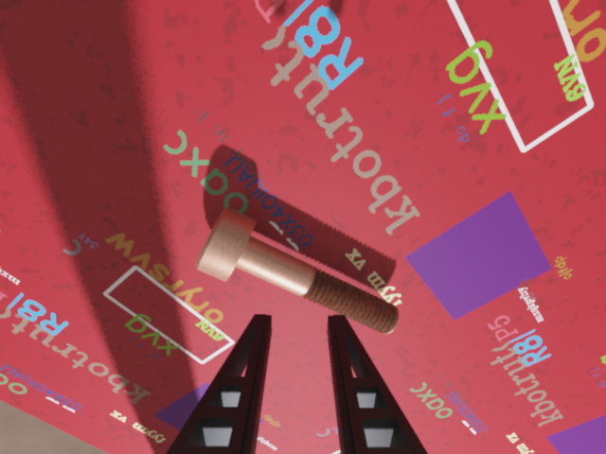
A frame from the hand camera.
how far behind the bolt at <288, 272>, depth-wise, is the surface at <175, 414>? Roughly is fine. Approximately 99 millimetres.
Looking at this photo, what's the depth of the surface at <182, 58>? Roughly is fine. Approximately 135 millimetres.
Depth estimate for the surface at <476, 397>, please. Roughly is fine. Approximately 245 millimetres.
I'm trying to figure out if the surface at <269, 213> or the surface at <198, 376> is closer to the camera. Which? The surface at <269, 213>.
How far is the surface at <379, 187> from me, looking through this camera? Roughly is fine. Approximately 163 millimetres.
